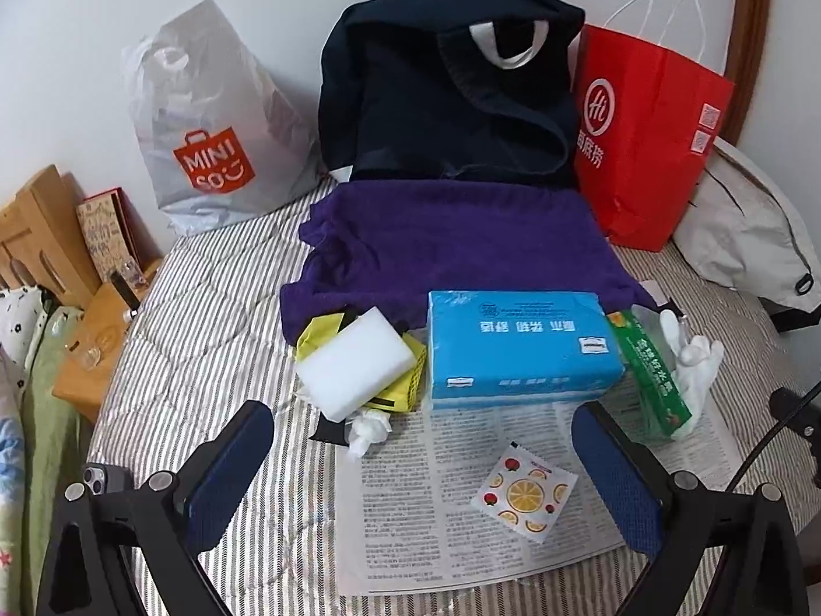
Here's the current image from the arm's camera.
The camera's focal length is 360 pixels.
Prompt: If I tell a helper to swap the white glove at pixel (698, 358) with the white sponge block at pixel (368, 355), in which direction would they carry the white sponge block at pixel (368, 355) across the image, right or left?
Response: right

Prompt: If you cut the photo in half but wanted to keep the green packet at pixel (666, 410), which half would you throw away, right or left?
Response: left

Prompt: To push the green packet at pixel (666, 410) toward the white sponge block at pixel (368, 355), should I put my hand on the left or right side of the green packet at pixel (666, 410), as seen from the camera?
Response: right

